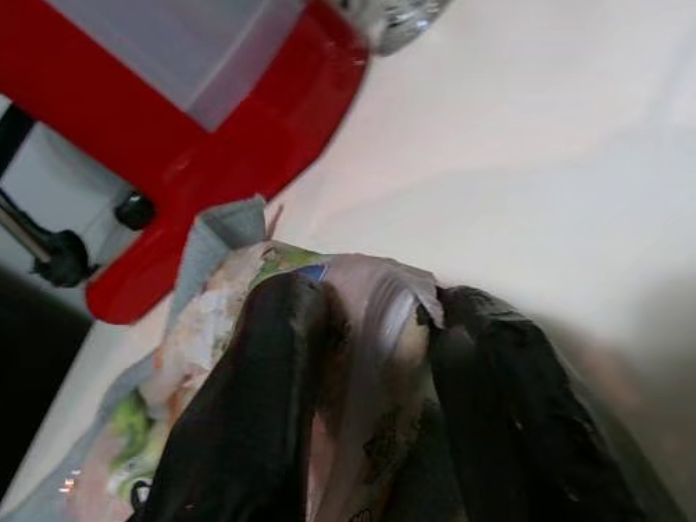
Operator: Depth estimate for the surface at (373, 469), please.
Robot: The camera is 102 millimetres from the surface at (373, 469).
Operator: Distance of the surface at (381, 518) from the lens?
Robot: Estimated at 110 millimetres.
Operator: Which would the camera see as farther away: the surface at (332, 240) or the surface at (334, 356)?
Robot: I'd go with the surface at (332, 240).
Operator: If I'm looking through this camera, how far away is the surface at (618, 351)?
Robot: About 110 millimetres.
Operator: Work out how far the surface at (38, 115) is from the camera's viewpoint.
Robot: Its depth is about 318 millimetres.
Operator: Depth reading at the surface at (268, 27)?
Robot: Roughly 318 millimetres from the viewpoint.
